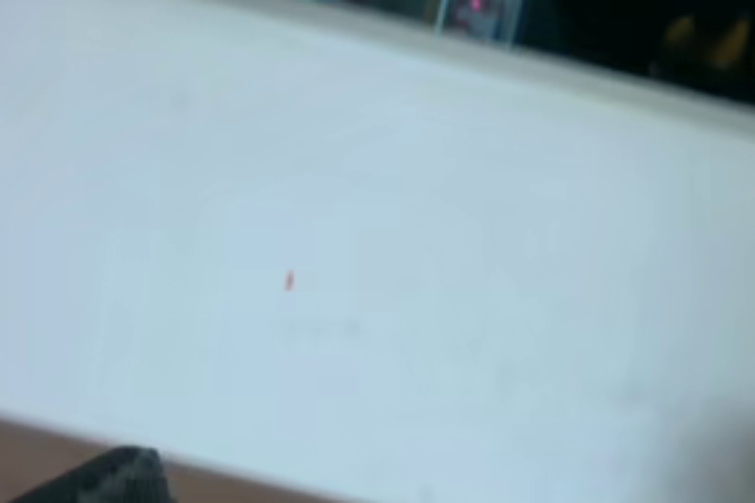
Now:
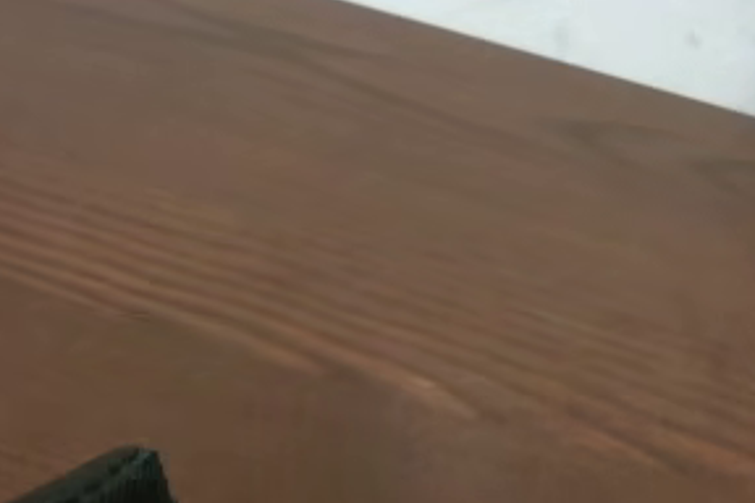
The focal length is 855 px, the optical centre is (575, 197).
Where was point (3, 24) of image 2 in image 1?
out of view
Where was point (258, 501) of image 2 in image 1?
out of view
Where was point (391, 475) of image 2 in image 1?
out of view
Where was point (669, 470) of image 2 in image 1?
out of view
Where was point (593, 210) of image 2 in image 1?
out of view
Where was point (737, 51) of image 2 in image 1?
out of view
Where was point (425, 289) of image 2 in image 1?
out of view
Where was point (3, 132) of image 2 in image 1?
out of view
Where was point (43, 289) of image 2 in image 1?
out of view
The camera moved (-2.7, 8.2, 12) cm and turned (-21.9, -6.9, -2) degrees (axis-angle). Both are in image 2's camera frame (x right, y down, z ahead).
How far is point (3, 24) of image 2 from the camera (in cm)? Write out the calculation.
Same point in image 1: out of view, so can't triangulate
Depth by eye: about 47.5 cm
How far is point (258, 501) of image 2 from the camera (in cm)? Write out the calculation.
Same point in image 1: out of view, so can't triangulate
Depth by eye: about 26.9 cm
